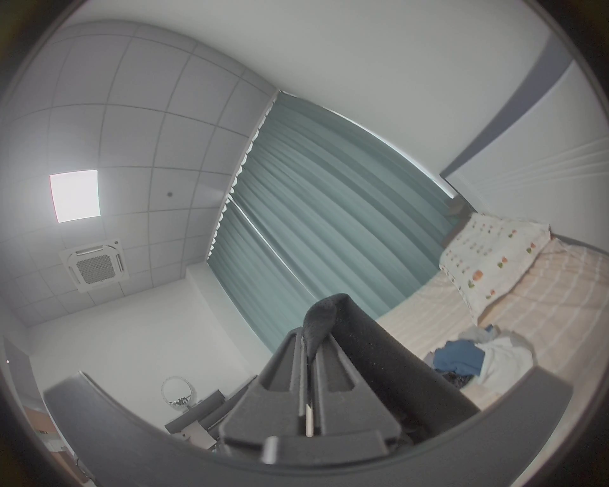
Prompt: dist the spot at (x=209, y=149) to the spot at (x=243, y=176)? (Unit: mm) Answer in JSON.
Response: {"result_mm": 630}

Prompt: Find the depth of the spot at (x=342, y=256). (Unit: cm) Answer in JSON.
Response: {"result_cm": 166.1}

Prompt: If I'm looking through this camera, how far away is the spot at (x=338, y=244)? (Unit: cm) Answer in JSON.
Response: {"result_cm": 165.8}

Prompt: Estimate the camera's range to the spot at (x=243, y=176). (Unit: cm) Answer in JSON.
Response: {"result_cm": 220.8}

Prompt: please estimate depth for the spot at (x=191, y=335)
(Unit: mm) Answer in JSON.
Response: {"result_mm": 2314}

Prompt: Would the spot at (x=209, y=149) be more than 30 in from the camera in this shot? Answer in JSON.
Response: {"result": true}

